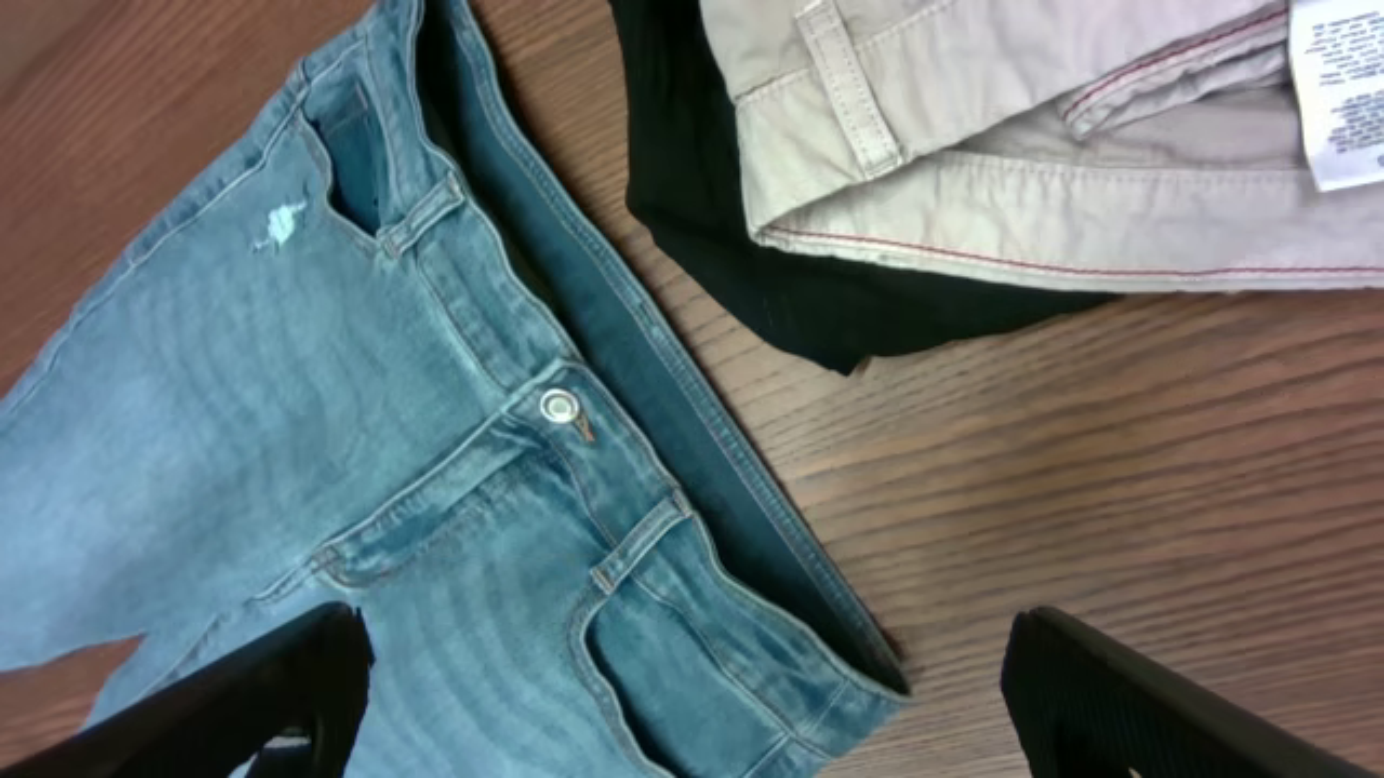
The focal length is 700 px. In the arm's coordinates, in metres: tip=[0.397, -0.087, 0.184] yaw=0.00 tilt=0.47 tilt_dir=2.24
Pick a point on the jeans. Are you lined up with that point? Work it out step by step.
Jeans: pixel (362, 403)
Going straight down, the gripper lands at: (836, 444)
Error right in the picture ≈ -0.217 m
Error up in the picture ≈ 0.011 m
Picture right, in the arm's axes = (cos(yaw), sin(yaw)) = (cos(0.00), sin(0.00)) = (1.000, 0.000)
Picture up, in the arm's axes = (-sin(yaw), cos(yaw)) = (0.000, 1.000)
Move = error right × picture right + error up × picture up = -0.217 × (1.000, 0.000) + 0.011 × (0.000, 1.000) = (-0.217, 0.011) m
Goal = tip + move = (0.397, -0.087) + (-0.217, 0.011) = (0.180, -0.076) m
Distance to move = √((-0.217)² + 0.011²) = 0.217 m
Lined up (within 0.02 m)? 0.217 ≥ 0.02, so no
